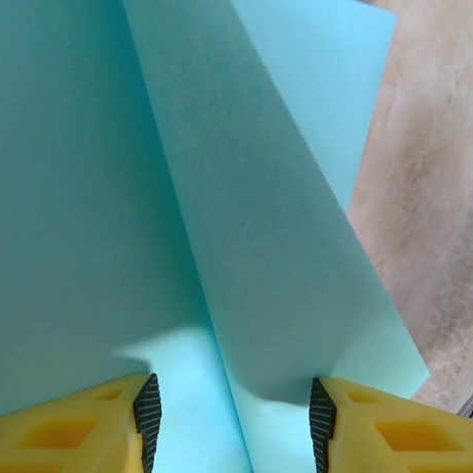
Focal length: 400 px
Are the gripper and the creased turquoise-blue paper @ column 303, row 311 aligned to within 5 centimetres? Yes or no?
yes
